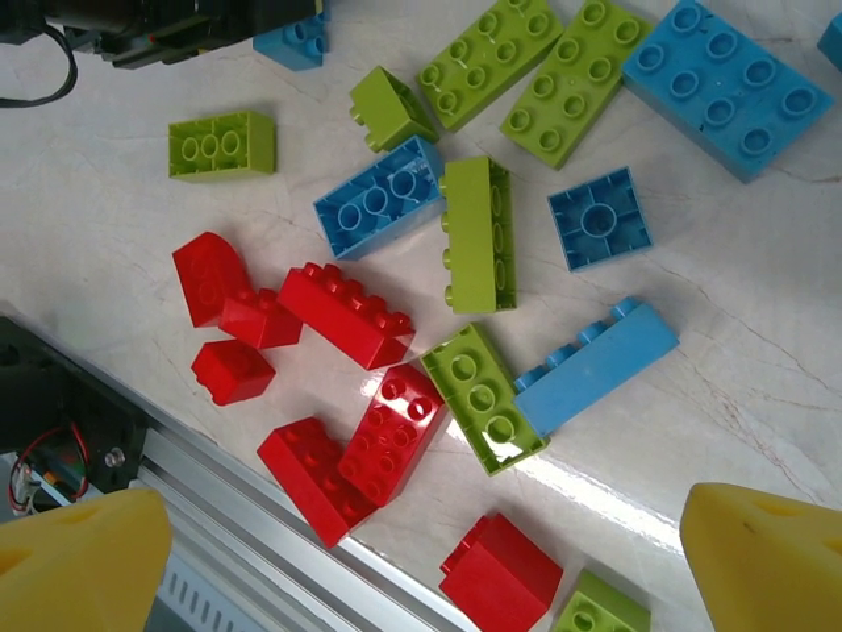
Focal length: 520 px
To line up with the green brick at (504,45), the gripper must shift right.
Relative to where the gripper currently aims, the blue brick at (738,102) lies 111 mm right and 61 mm up.
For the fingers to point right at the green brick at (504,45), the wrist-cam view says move up.
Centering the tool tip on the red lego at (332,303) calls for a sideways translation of 41 mm left.
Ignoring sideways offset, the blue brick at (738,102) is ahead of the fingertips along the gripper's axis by 127 mm.
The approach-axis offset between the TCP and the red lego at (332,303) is 155 mm.
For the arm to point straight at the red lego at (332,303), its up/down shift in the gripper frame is 30 mm down.
